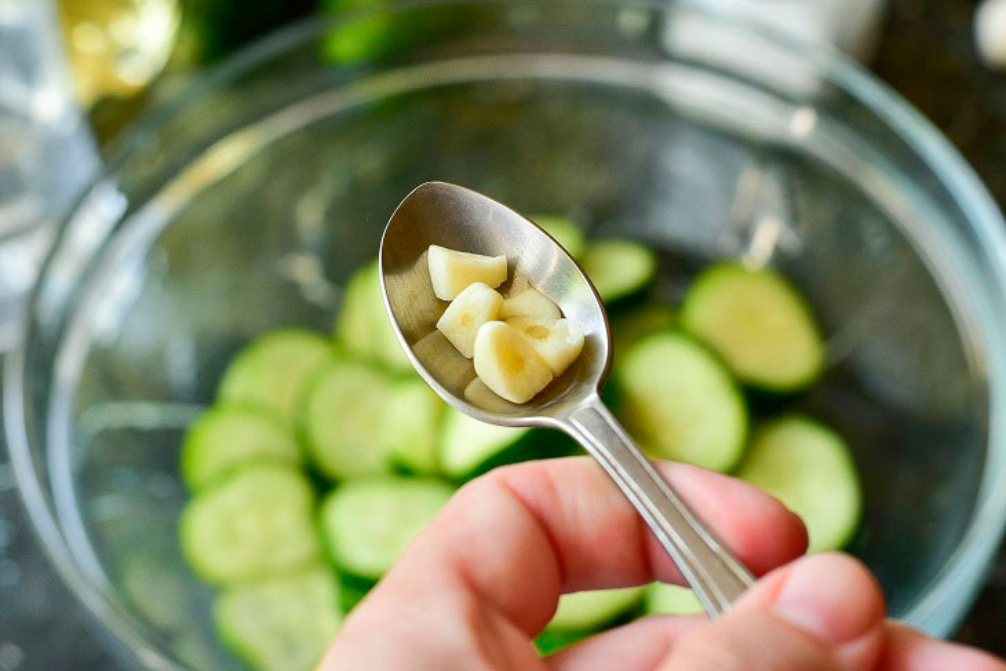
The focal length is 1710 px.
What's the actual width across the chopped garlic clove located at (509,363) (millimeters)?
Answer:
It measures about 10 millimeters.
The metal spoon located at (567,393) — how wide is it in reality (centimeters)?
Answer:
I'd estimate 3.0 centimeters.
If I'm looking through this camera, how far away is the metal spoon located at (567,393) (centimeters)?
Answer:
30.1 centimeters.
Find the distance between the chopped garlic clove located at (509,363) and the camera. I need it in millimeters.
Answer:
Around 299 millimeters.
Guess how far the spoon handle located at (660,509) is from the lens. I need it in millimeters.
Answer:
Around 287 millimeters.
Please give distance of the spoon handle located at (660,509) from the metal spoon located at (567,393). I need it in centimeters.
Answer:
Around 2.8 centimeters.
